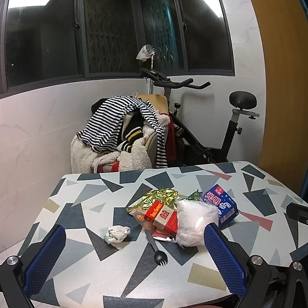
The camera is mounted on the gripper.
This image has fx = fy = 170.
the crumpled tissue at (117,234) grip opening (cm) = 4.4
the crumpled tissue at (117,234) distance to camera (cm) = 38.6
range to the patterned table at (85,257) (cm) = 36.7
